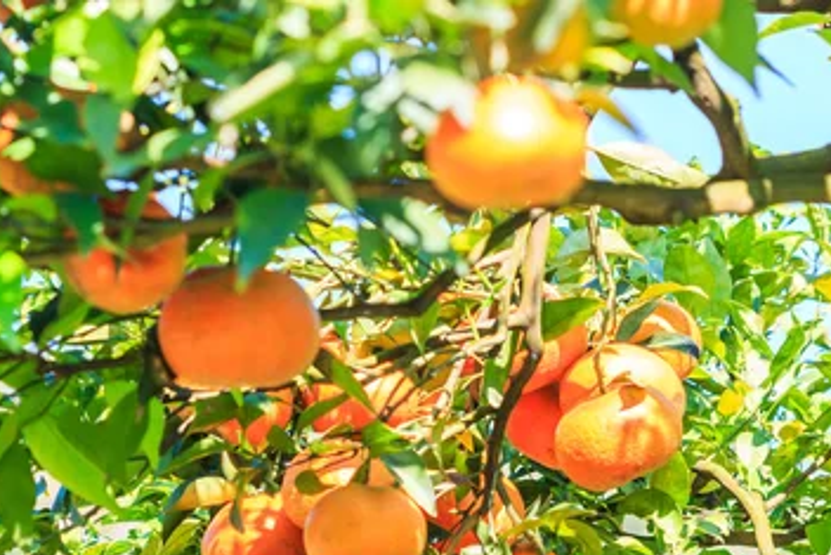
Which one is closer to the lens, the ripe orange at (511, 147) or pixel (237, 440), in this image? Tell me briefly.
the ripe orange at (511, 147)
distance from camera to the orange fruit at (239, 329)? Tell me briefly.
1.18 m, roughly.
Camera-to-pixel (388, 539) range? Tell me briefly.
1.36 m from the camera.
